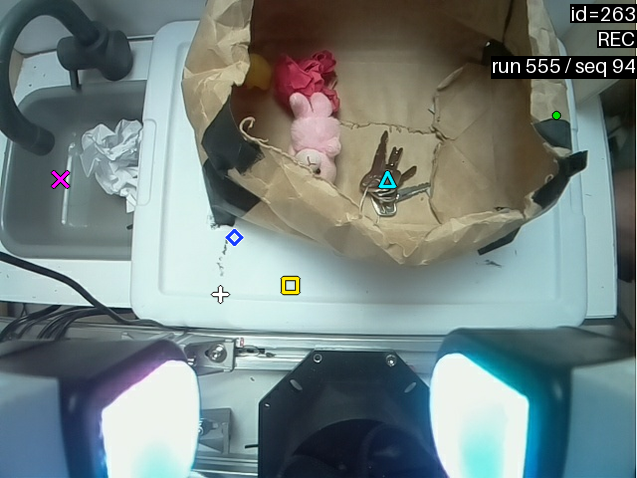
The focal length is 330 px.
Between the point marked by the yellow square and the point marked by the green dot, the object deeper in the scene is the point marked by the yellow square.
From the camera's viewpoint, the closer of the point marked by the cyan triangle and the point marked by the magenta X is the point marked by the cyan triangle.
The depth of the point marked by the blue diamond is 29.3 cm.
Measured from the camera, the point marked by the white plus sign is 28.9 cm away.
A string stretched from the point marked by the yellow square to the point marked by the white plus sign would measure 6.2 cm.
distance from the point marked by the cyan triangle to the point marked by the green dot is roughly 12.8 cm
